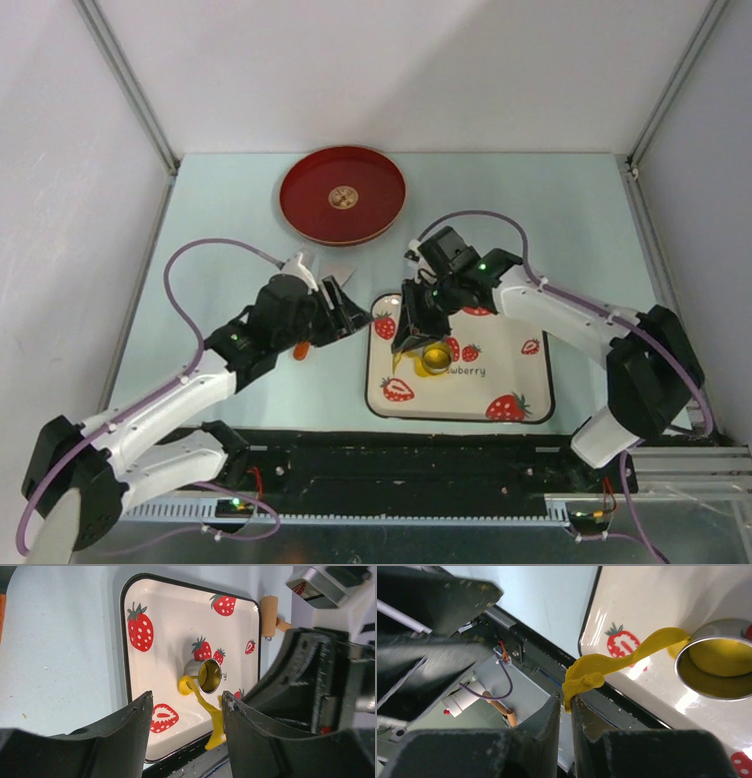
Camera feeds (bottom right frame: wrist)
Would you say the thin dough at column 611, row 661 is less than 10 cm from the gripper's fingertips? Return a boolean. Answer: true
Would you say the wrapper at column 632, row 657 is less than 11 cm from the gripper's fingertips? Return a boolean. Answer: true
